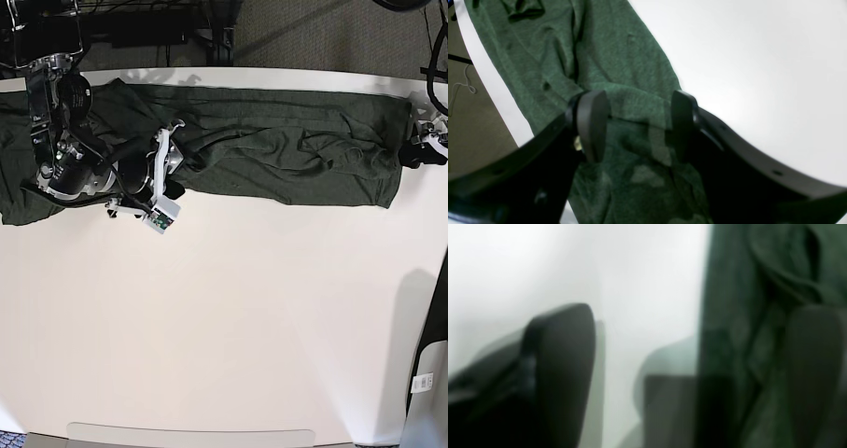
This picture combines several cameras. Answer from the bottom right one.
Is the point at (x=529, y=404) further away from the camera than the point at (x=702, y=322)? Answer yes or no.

No.

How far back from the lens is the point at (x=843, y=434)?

7.5 cm.

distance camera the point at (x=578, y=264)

13.6 cm.

